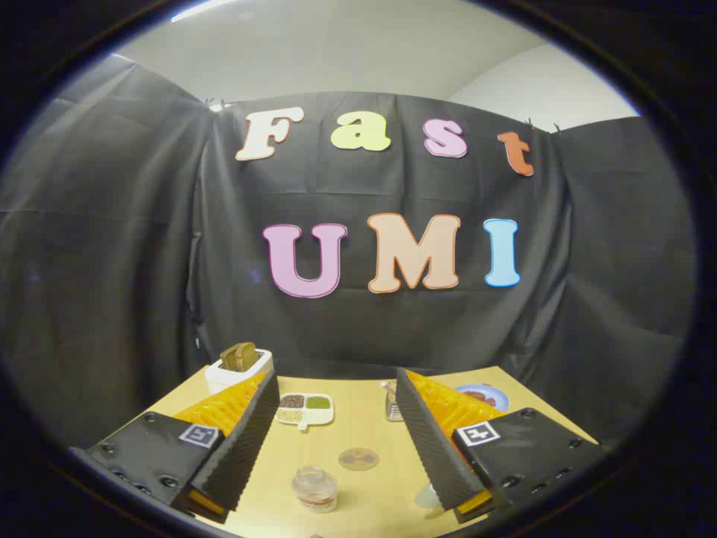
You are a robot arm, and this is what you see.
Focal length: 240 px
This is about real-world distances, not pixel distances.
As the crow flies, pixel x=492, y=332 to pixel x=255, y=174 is 1.195 m.
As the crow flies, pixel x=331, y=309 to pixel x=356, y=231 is 0.332 m.
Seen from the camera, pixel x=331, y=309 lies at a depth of 0.859 m.
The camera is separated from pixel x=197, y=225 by 0.826 m.
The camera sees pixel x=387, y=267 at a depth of 0.854 m.
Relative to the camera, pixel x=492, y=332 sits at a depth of 0.855 m.
